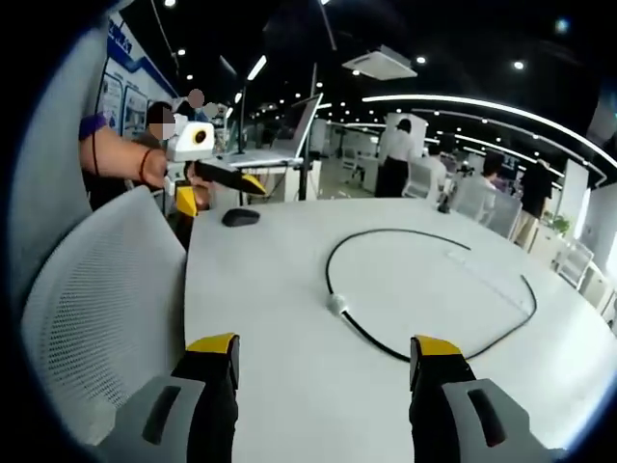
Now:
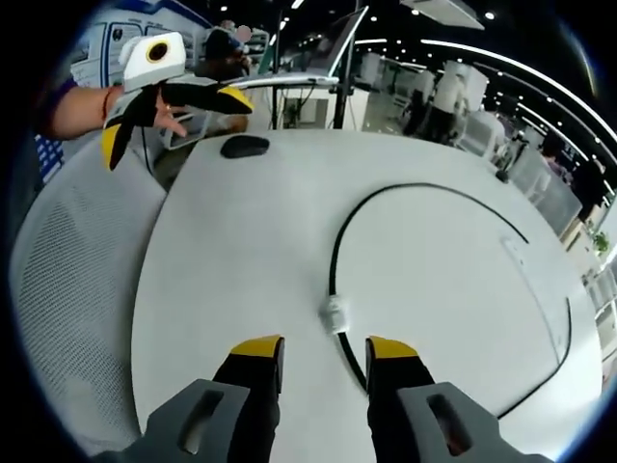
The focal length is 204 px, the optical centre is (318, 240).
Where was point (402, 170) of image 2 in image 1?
[358, 223]
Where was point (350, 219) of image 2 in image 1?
[331, 257]
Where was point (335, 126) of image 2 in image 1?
[301, 198]
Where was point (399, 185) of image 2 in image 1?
[360, 233]
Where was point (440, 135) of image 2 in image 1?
[389, 188]
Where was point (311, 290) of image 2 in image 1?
[315, 295]
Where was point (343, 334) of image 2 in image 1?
[345, 312]
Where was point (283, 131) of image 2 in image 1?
[261, 205]
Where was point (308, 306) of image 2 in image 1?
[319, 304]
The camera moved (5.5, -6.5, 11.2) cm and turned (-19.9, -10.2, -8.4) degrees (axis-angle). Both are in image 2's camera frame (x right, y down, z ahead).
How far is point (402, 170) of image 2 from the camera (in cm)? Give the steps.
Same point in image 1: (358, 223)
Lens distortion: too large to triangulate
Depth ≈ 38.1 cm
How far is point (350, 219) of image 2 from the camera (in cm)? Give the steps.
Same point in image 1: (331, 257)
Lens distortion: small
Without the rotation = (331, 257) rotated by (19.9, 10.2, 8.4) degrees = (372, 189)
Disparity in y = 189 - 219 = -30 px
Pixels from centre = 189 - 240 = -51 px
Depth = (focal length · move down - pixels from centre · move ahead) / disparity = (204 · (-6.5) - (-51) · 11.2) / (-30) = (-1326 - (-571.2)) / (-30) = -754.8 / (-30) = 25.2 cm
